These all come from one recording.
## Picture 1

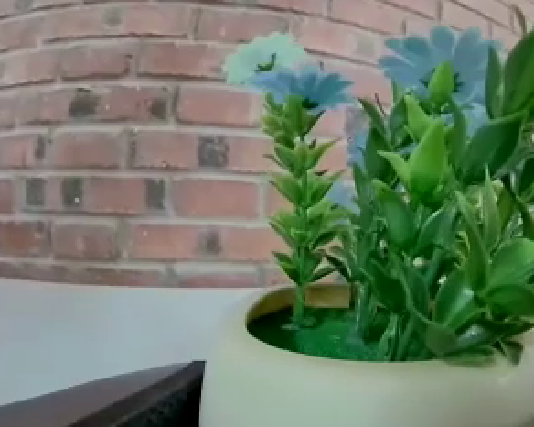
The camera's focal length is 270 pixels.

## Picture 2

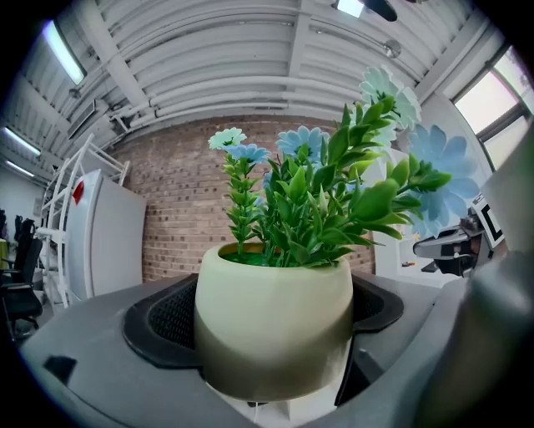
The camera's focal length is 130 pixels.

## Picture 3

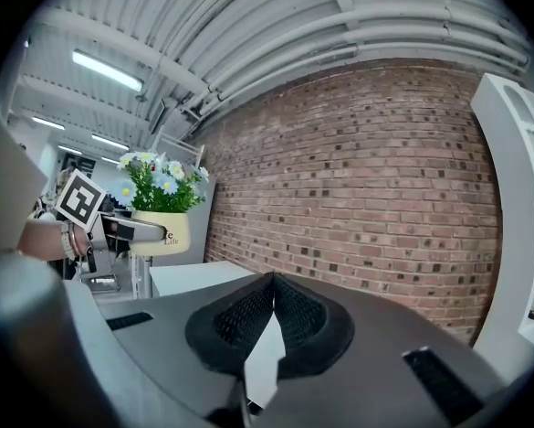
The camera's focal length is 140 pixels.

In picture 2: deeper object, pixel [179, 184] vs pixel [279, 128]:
pixel [279, 128]
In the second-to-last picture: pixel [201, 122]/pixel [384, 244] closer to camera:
pixel [384, 244]
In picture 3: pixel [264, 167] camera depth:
105.8 centimetres
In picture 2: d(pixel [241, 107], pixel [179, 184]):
104.3 centimetres
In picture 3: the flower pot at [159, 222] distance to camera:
21.7 centimetres
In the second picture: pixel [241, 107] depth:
112.0 centimetres
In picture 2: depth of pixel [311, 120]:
127.4 centimetres
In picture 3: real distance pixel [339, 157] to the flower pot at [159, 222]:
87.3 centimetres
